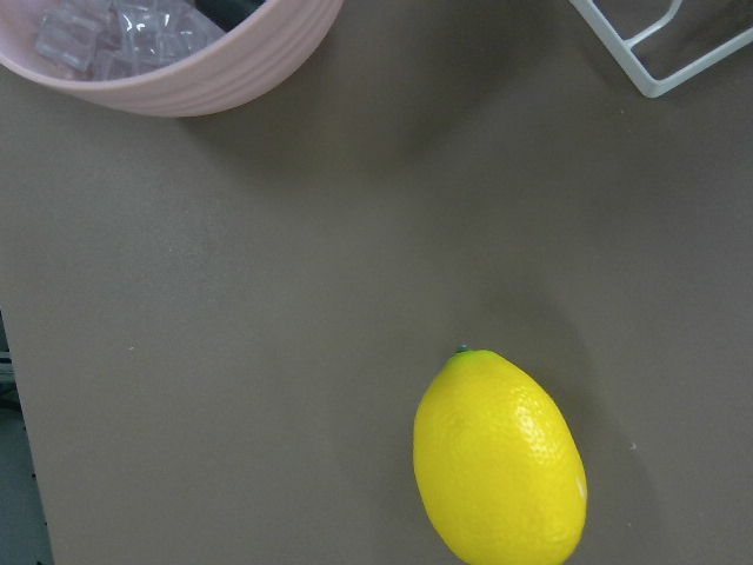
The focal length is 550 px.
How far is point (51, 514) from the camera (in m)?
0.306
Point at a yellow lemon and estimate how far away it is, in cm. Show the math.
Location: (500, 476)
Opposite edges: (413, 457), (579, 457)
Span in pixels = 579 − 413 = 166 px
Real span ≈ 6.4 cm
Distance from the camera = focal length × real span / span in pixels = 550 × 6.4 / 166 = 21.2 cm
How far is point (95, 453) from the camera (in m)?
0.306
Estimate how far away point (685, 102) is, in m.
0.265
